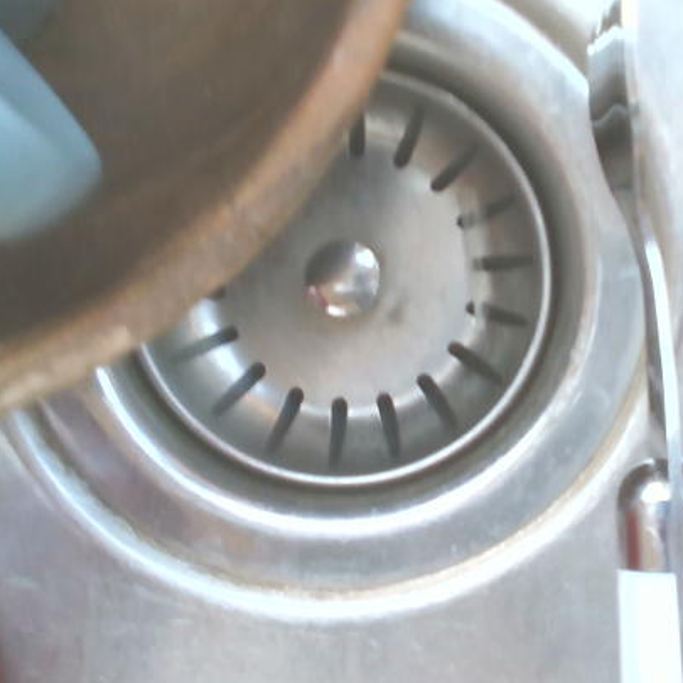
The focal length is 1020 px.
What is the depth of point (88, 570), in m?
0.181
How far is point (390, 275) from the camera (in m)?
0.200
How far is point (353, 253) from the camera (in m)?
0.199
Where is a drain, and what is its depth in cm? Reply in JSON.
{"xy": [373, 343], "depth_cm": 20.1}
